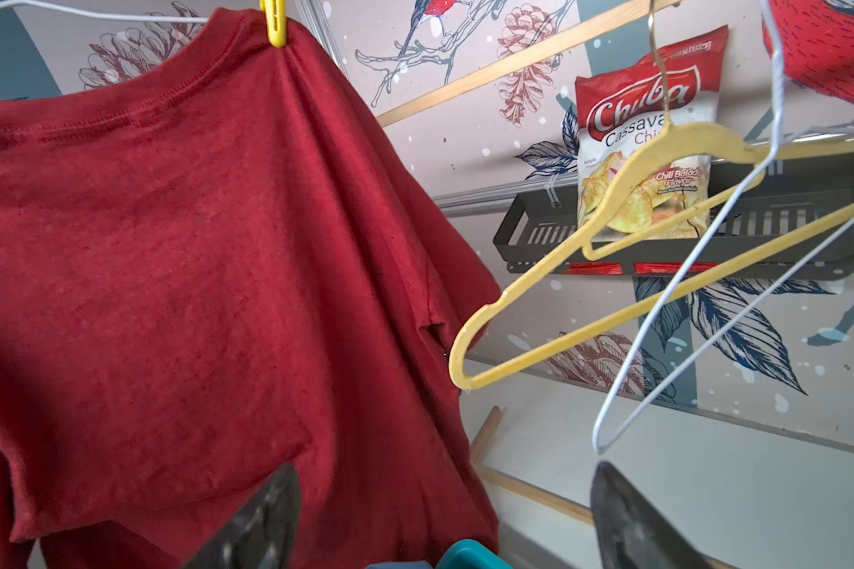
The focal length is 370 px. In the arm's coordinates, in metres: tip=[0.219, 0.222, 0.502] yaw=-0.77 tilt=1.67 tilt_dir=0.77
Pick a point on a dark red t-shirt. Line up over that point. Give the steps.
Dark red t-shirt: pixel (203, 287)
Where the gripper would land: below the picture
Gap right in the picture ≈ -0.215 m
Gap up in the picture ≈ 0.223 m
Picture right, in the arm's axes = (cos(yaw), sin(yaw)) = (cos(-0.77), sin(-0.77)) = (0.718, -0.696)
Picture up, in the arm's axes = (-sin(yaw), cos(yaw)) = (0.696, 0.718)
Move = gap right × picture right + gap up × picture up = -0.215 × (0.718, -0.696) + 0.223 × (0.696, 0.718) = (0.001, 0.310) m
New position = tip + move = (0.219, 0.222) + (0.001, 0.310) = (0.220, 0.532) m
Distance to move = √(0.001² + 0.310²) = 0.310 m
Lined up before the move (within 0.02 m)? 0.310 ≥ 0.02, so no
